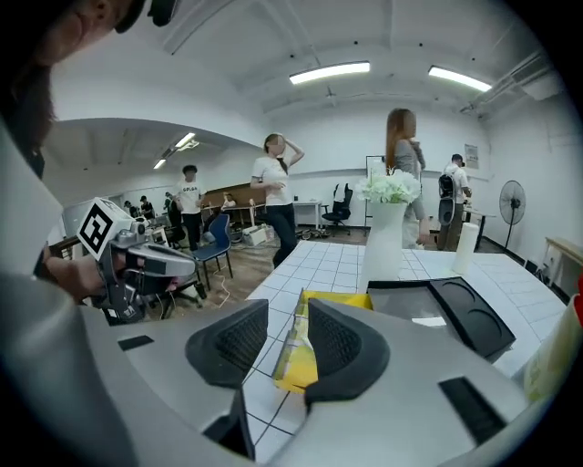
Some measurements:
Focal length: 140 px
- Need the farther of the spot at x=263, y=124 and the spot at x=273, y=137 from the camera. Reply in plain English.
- I'd go with the spot at x=263, y=124.
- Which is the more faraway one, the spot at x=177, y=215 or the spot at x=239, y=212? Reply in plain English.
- Farther: the spot at x=239, y=212
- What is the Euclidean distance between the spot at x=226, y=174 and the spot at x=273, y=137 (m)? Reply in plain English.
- Roughly 3.62m in a straight line.
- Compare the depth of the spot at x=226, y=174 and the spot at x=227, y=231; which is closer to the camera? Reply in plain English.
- Pretty sure it's the spot at x=227, y=231.
